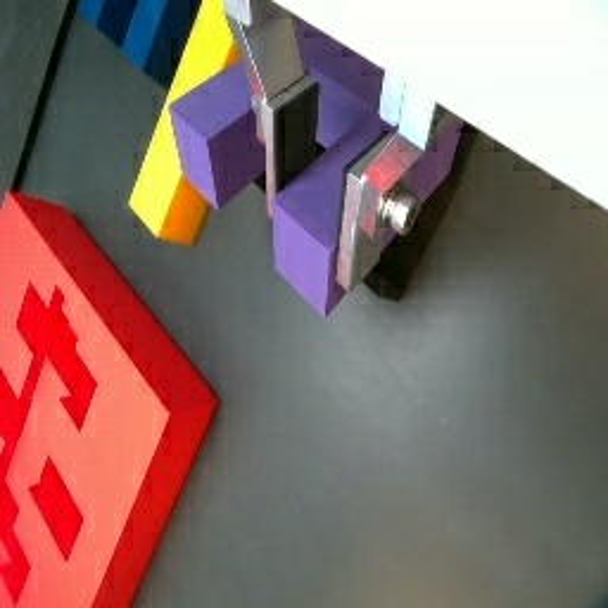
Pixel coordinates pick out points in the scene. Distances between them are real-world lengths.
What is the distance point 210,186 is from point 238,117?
30 mm

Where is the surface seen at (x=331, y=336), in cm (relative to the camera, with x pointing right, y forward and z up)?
(2.3, 24.5, -1.4)

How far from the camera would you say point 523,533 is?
0.195 metres

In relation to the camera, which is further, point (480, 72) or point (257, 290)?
point (257, 290)

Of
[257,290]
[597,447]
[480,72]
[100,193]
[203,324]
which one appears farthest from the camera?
[100,193]

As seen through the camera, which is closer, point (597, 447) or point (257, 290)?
point (597, 447)

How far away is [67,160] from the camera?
37.0cm

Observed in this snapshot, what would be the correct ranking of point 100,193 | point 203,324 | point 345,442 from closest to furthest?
point 345,442, point 203,324, point 100,193

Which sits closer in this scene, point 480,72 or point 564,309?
point 480,72

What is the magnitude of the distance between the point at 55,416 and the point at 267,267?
18.4 cm

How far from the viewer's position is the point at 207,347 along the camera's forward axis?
288mm

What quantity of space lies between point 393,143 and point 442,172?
0.284 ft

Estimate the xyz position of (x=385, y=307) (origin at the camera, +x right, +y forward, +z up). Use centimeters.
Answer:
(5.5, 23.0, 0.0)

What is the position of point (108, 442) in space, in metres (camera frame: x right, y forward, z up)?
(-0.131, 0.257, -0.071)

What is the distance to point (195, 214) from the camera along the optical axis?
0.933 ft

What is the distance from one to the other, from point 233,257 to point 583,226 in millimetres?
214

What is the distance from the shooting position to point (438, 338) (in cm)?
21.6

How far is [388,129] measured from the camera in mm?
178

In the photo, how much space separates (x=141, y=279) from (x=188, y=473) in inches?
5.12

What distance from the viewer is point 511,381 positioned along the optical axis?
0.199 m

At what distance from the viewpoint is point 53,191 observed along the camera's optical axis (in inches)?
14.92

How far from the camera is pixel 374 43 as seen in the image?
76mm

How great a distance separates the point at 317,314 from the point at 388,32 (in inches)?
7.18
